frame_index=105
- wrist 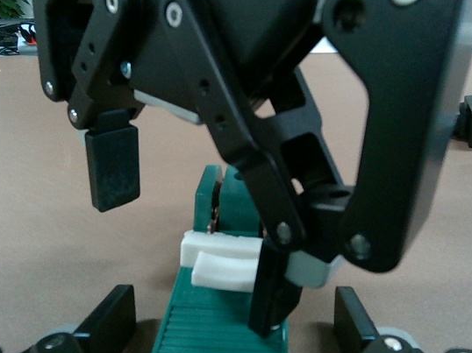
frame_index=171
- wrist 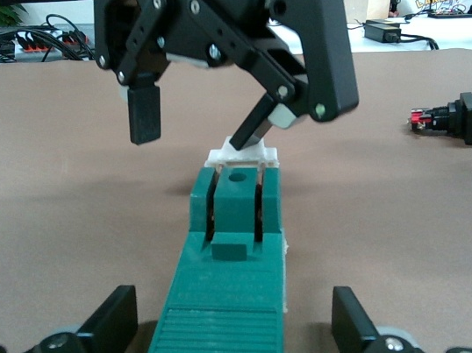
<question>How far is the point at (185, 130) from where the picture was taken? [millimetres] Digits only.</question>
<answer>350</answer>
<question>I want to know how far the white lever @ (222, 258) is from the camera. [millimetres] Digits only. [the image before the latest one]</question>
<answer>121</answer>
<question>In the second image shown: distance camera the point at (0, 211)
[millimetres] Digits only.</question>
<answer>240</answer>
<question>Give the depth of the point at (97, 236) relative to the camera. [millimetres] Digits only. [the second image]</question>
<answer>210</answer>
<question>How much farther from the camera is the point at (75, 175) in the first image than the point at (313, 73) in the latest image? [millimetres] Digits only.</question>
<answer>118</answer>
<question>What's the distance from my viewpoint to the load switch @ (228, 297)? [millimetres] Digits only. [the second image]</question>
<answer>124</answer>
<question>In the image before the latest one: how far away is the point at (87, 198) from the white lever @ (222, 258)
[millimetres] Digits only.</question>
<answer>157</answer>
